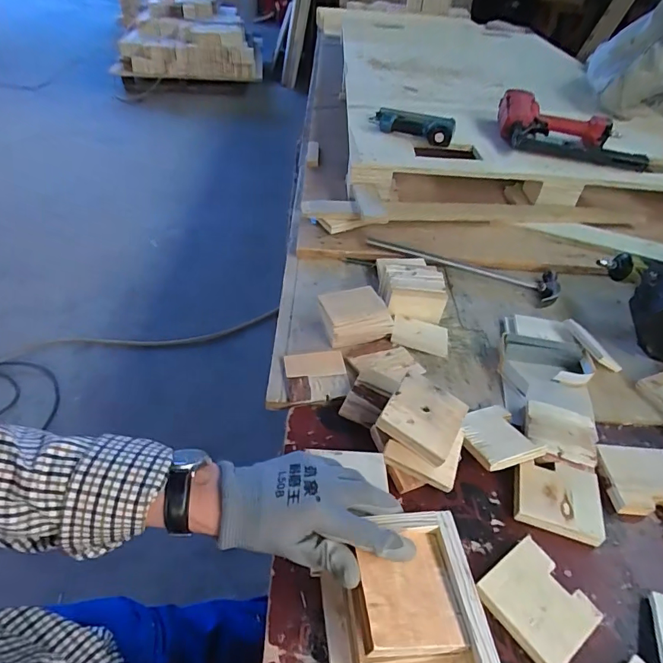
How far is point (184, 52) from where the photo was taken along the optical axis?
2.176 metres

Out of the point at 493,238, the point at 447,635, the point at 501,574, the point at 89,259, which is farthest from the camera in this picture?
the point at 89,259

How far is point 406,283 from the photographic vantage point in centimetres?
73.1

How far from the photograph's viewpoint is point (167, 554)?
1.013 m

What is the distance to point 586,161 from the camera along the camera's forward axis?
988 mm

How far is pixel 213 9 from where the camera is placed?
198.2 centimetres

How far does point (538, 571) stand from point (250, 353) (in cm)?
106.3

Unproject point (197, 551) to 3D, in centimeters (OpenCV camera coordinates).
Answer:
(-30.8, 50.7, 102.2)

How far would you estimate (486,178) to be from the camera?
3.166ft

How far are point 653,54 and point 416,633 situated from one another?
150.7cm

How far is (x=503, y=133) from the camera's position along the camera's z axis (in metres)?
1.074

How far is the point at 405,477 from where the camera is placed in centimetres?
52.0

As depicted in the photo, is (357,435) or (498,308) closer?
(357,435)

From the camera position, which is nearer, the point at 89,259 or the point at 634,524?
the point at 634,524

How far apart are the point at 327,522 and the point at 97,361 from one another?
3.983 feet

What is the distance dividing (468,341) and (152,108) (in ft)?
7.758

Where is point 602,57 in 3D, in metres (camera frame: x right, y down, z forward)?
(0.784, -0.791, 1.315)

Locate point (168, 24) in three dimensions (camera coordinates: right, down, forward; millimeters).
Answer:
(-719, -1353, 1986)

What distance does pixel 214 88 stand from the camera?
238.5cm

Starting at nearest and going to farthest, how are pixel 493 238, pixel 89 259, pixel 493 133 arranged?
pixel 493 238 < pixel 493 133 < pixel 89 259

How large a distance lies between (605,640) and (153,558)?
0.913 metres

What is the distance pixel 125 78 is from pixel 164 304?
134.8 cm

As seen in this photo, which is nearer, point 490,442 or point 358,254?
point 490,442
